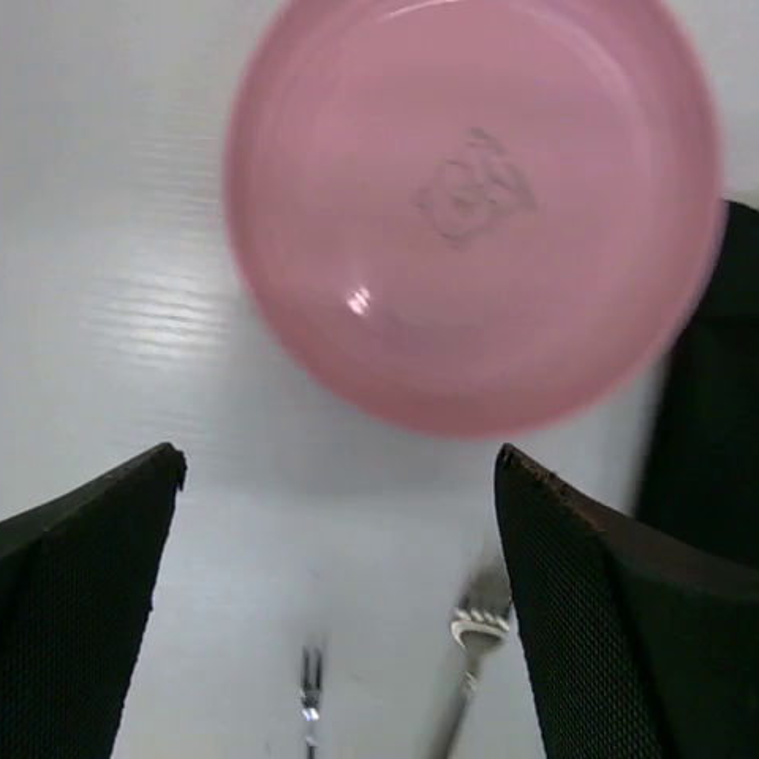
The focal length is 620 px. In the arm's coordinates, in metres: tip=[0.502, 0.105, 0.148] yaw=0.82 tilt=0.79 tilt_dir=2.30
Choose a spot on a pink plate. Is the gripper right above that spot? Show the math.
Pink plate: at (475, 209)
Spot straight below the gripper: (319, 395)
Gap right in the picture ~ 0.066 m
Gap up in the picture ~ 0.081 m
Picture right, in the arm's axes = (cos(yaw), sin(yaw)) = (cos(0.82), sin(0.82)) = (0.682, 0.731)
Picture up, in the arm's axes = (-sin(yaw), cos(yaw)) = (-0.731, 0.682)
Move = gap right * picture right + gap up * picture up = 0.066 * (0.682, 0.731) + 0.081 * (-0.731, 0.682) = (-0.014, 0.103) m
New position = tip + move = (0.502, 0.105) + (-0.014, 0.103) = (0.488, 0.208) m
Length of the move = sqrt((-0.014)**2 + 0.103**2) = 0.104 m
Lined up (within 0.02 m)? 0.104 >= 0.02, so no
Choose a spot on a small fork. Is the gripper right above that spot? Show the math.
Small fork: at (313, 655)
Spot straight below the gripper: (319, 395)
Gap right in the picture ~ -0.002 m
Gap up in the picture ~ -0.125 m
Picture right, in the arm's axes = (cos(yaw), sin(yaw)) = (cos(0.82), sin(0.82)) = (0.682, 0.731)
Picture up, in the arm's axes = (-sin(yaw), cos(yaw)) = (-0.731, 0.682)
Move = gap right * picture right + gap up * picture up = -0.002 * (0.682, 0.731) + (-0.125) * (-0.731, 0.682) = (0.090, -0.087) m
New position = tip + move = (0.502, 0.105) + (0.090, -0.087) = (0.592, 0.018) m
Length of the move = sqrt(0.090**2 + (-0.087)**2) = 0.125 m
Lined up (within 0.02 m)? 0.125 >= 0.02, so no
